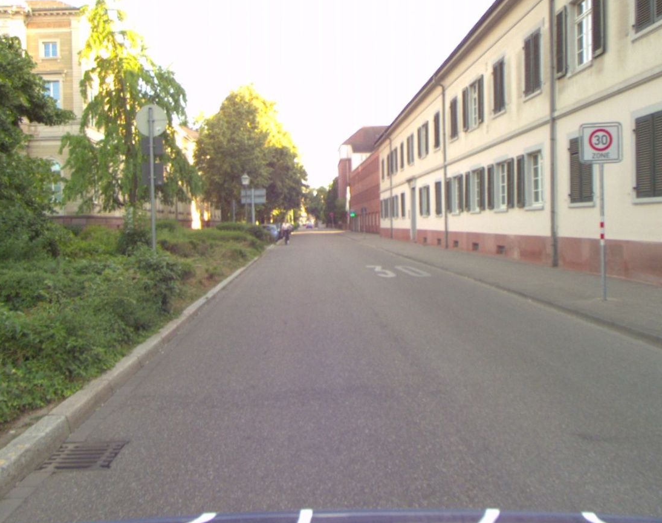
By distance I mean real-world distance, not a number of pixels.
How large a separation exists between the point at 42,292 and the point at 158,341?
66.8 inches

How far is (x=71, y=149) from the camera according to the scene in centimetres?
4165

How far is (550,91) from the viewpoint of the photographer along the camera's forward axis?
49.7 ft

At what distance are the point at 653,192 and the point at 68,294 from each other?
35.0 feet

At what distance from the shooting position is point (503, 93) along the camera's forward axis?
18.8 m

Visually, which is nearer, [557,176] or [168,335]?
[168,335]

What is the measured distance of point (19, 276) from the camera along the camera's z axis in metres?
8.43

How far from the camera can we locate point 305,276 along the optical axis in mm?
16715

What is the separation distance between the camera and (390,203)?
1773 inches

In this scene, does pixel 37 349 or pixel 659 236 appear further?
pixel 659 236

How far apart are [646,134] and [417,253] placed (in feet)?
50.1

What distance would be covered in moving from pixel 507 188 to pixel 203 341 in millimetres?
14132

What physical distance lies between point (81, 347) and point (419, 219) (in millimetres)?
29094

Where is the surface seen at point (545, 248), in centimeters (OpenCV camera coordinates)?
(601, -39, 1589)

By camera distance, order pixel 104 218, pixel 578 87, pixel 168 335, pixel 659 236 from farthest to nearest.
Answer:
pixel 104 218 > pixel 578 87 > pixel 659 236 > pixel 168 335

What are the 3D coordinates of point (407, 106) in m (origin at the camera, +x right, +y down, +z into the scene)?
(4.50, -9.38, 33.11)

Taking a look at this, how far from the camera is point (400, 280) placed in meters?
15.3

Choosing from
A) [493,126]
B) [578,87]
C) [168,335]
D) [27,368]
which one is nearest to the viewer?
[27,368]

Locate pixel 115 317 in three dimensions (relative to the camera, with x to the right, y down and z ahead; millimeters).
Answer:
(-2713, 684, 6799)

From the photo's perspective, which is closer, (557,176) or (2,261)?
(2,261)

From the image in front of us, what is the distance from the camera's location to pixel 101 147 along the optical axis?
1546 inches

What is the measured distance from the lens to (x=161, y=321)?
838 cm

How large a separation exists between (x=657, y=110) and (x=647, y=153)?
840 mm
